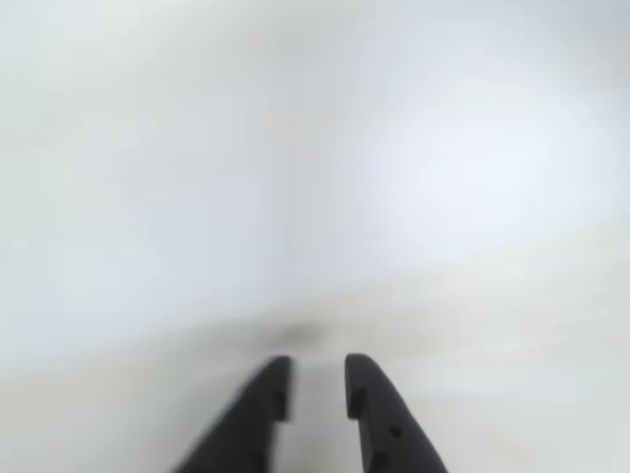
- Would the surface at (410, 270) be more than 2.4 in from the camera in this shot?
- Yes.
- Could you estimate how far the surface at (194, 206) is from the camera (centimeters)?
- 14.1 cm.
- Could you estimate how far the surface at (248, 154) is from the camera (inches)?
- 5.6 in.
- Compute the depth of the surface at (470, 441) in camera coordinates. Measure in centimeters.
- 13.4 cm.
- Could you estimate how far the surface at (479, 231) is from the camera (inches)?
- 5.5 in.
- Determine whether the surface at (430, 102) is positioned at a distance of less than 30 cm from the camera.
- Yes.
